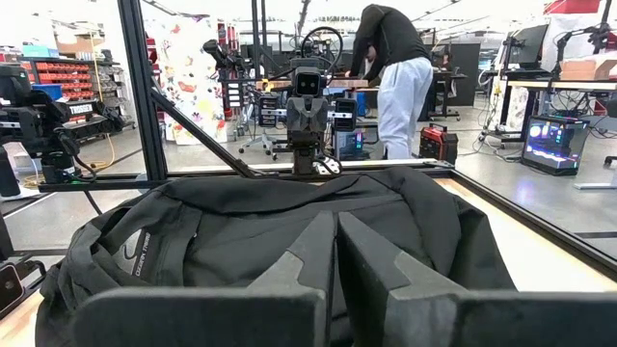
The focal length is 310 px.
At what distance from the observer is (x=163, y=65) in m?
3.955

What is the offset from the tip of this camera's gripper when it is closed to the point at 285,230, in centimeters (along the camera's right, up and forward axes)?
(-3.6, -4.6, 24.7)

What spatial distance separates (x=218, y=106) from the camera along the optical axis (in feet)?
13.248

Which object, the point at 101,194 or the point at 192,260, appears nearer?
the point at 192,260

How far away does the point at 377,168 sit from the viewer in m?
0.782

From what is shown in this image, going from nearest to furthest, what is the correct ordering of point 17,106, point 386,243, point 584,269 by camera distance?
point 386,243 < point 584,269 < point 17,106

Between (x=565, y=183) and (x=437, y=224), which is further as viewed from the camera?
(x=565, y=183)

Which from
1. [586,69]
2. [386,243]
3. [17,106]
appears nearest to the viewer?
[386,243]

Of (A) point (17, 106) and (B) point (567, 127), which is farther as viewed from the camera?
(B) point (567, 127)

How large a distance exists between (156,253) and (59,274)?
0.279 ft

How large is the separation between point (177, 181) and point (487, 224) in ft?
1.216

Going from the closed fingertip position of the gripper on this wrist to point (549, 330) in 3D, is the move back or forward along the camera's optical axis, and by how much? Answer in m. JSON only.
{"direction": "back", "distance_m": 0.074}

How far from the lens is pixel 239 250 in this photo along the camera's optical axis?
338 millimetres

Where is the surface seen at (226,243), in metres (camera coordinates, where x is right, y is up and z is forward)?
(-0.093, -0.078, 0.354)

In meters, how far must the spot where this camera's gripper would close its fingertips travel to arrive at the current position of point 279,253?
0.227

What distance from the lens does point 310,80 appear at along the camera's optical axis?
1.925 ft

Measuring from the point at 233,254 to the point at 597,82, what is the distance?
12.136 feet

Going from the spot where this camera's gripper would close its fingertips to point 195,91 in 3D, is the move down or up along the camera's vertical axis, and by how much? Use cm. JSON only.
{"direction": "up", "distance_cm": 108.9}

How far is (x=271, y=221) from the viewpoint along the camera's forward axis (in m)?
0.384

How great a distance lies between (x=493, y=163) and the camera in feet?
11.328

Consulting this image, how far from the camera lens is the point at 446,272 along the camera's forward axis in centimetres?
26.3

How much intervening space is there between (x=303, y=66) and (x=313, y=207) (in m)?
0.316

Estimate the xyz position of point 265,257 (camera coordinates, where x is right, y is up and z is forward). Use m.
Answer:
(-0.044, -0.086, 0.321)

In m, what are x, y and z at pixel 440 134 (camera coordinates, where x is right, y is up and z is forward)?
(1.334, 0.403, 3.151)

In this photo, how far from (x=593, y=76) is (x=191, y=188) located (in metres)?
3.694

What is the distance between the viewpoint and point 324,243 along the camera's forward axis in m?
0.078

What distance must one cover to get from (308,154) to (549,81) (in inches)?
139.83
